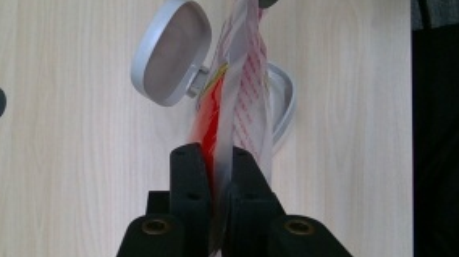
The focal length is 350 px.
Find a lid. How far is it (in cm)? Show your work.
Pixel: (170, 55)
Opposite edges: (152, 99), (199, 5)
Apparent span = √((199 − 152)² + (99 − 5)²) = 105 px
Real span ≈ 7.3 cm
Distance = focal length × real span ÷ apparent span = 350 × 7.3 ÷ 105 = 24.3 cm
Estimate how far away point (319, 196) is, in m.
0.362
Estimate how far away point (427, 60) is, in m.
0.414
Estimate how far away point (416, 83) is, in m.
0.414
